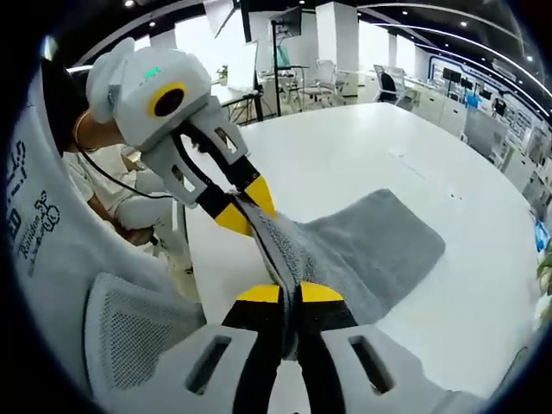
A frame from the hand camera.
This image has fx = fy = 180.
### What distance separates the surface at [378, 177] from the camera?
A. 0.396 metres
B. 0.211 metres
A

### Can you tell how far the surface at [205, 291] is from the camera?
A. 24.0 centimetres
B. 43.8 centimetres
A

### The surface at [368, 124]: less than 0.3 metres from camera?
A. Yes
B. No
B

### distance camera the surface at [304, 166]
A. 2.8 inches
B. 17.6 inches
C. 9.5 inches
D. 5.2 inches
B

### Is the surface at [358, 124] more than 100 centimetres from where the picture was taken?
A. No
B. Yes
A

